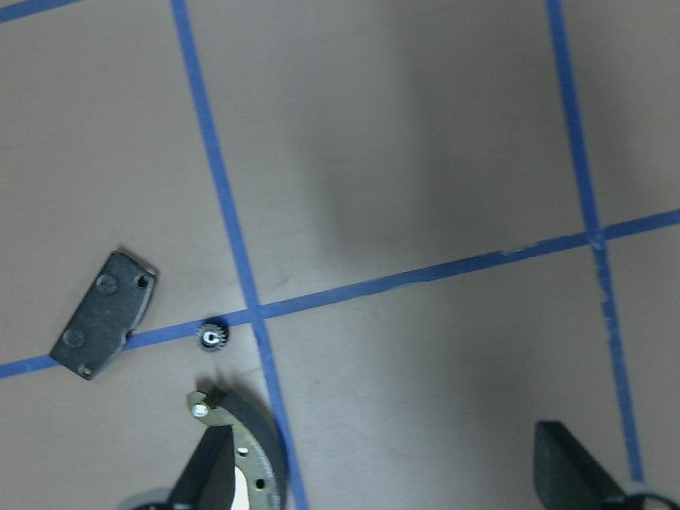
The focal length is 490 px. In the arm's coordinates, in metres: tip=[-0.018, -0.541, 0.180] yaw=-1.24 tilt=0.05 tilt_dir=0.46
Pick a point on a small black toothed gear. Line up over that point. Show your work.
Small black toothed gear: at (214, 335)
Spot straight below the gripper: (364, 321)
Gap right in the picture ~ -0.105 m
Gap up in the picture ~ -0.008 m
Picture right, in the arm's axes = (cos(yaw), sin(yaw)) = (cos(-1.24), sin(-1.24)) = (0.325, -0.946)
Picture up, in the arm's axes = (-sin(yaw), cos(yaw)) = (0.946, 0.325)
Move = gap right * picture right + gap up * picture up = -0.105 * (0.325, -0.946) + (-0.008) * (0.946, 0.325) = (-0.042, 0.097) m
Goal = tip + move = (-0.018, -0.541) + (-0.042, 0.097) = (-0.060, -0.444) m
Distance to move = sqrt((-0.042)**2 + 0.097**2) = 0.106 m
Lined up before the move (within 0.02 m)? 0.106 >= 0.02, so no
